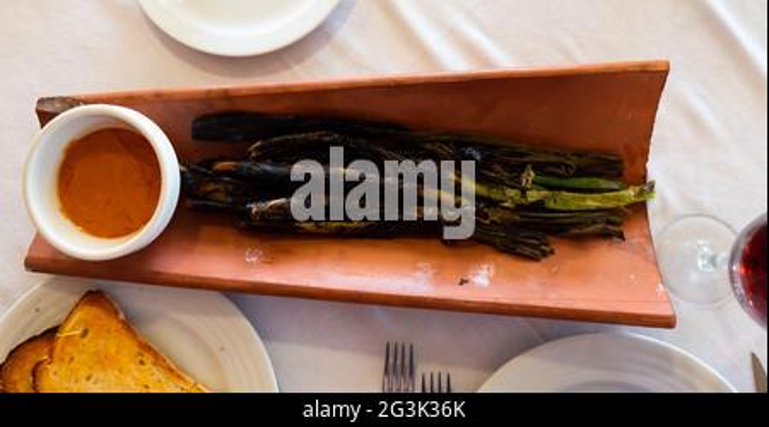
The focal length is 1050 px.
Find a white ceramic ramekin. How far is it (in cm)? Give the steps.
Location: (48, 176)
Edge pixels: (50, 243), (139, 113)
Span in pixels = √((139 - 50)² + (243 - 113)²) = 158 px
Actual span ≈ 9.4 cm
Depth = focal length · actual span / span in pixels = 1050 · 9.4 / 158 = 62.5 cm
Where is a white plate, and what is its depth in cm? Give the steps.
Location: (607, 368)
Edge pixels: (499, 369), (733, 388)
Span in pixels = √((733 - 499)² + (388 - 369)²) = 235 px
Actual span ≈ 14.2 cm
Depth = focal length · actual span / span in pixels = 1050 · 14.2 / 235 = 63.4 cm
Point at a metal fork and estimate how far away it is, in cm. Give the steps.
Location: (399, 369)
Edge pixels: (399, 344), (400, 391)
Span in pixels = √((400 - 399)² + (391 - 344)²) = 47 px
Actual span ≈ 3.0 cm
Depth = focal length · actual span / span in pixels = 1050 · 3.0 / 47 = 67.0 cm
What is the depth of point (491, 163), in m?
0.641
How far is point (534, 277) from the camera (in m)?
0.623
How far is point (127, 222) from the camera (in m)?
0.635
